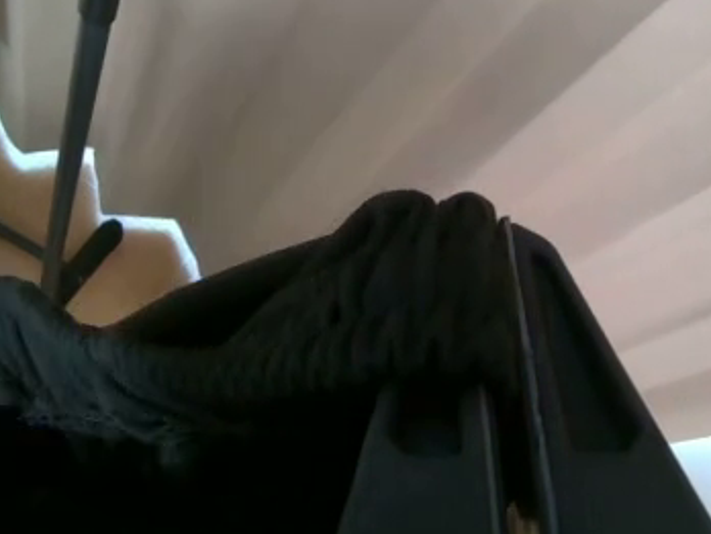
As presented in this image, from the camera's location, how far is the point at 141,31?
2.819 ft

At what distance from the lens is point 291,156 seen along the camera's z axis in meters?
0.93

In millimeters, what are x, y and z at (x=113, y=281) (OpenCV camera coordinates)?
(-417, 26, 1221)

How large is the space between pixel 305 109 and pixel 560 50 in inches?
13.57

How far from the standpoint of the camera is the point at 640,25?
550mm

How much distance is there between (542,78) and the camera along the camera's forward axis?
2.108 ft

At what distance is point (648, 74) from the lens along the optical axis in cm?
58.1

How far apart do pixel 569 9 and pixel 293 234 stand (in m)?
0.59

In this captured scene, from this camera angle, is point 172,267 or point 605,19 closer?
point 605,19

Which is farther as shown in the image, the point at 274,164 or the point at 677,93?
the point at 274,164

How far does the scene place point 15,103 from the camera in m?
1.10

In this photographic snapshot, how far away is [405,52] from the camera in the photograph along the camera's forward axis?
69.7 cm

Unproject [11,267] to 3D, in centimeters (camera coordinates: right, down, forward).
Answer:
(-55.6, 0.0, 115.7)

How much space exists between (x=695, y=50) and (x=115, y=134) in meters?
0.84

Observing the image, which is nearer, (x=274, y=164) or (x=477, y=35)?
(x=477, y=35)

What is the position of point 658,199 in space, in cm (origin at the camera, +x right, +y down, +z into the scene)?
(32.9, -7.3, 69.1)

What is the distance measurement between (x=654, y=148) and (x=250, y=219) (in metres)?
0.66

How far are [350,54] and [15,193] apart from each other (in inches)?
29.86

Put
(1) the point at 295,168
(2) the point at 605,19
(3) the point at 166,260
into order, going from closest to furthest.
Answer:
(2) the point at 605,19, (1) the point at 295,168, (3) the point at 166,260

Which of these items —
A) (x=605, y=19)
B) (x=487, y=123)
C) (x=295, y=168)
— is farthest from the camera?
(x=295, y=168)

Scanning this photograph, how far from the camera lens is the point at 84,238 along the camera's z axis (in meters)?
1.24

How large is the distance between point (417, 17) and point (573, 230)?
1.022 feet

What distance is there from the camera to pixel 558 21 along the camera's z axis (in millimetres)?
595
